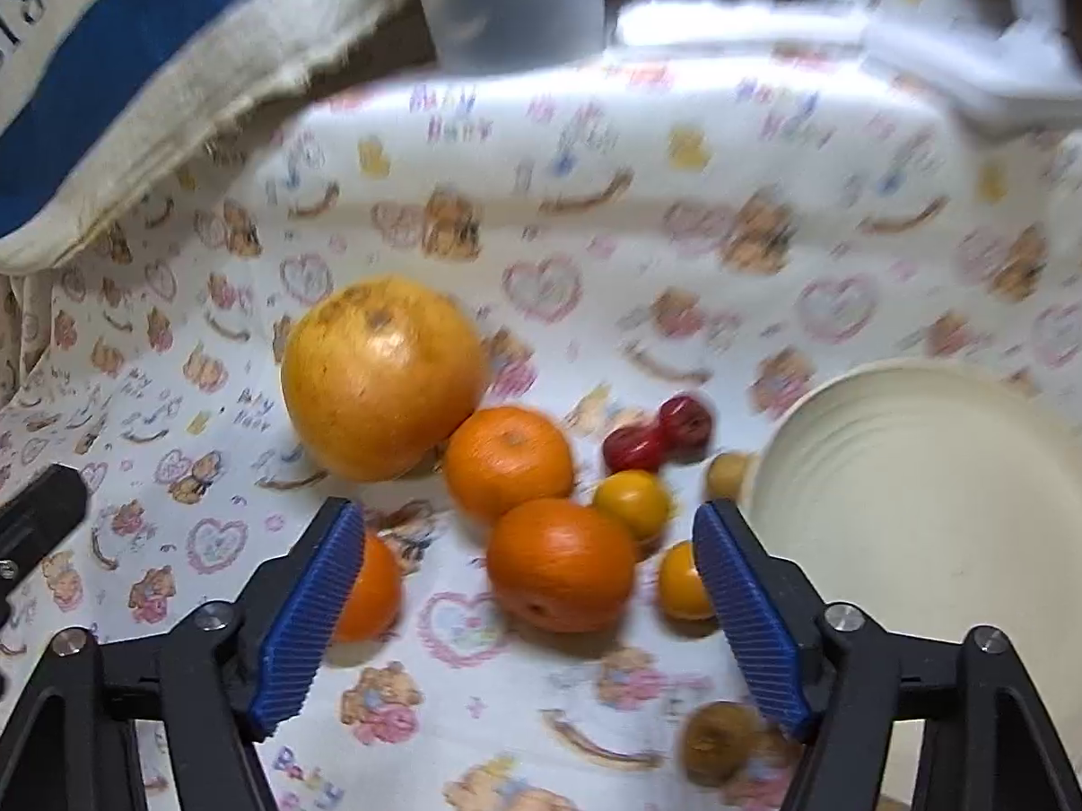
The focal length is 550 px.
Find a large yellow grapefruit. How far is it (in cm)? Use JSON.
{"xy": [383, 379], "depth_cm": 18.9}
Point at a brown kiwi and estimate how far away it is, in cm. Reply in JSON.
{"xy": [716, 741], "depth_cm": 12.3}
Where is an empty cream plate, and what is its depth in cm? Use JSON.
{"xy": [944, 545], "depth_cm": 16.3}
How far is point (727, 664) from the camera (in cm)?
15.8
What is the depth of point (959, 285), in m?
0.186
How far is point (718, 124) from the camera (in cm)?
18.2
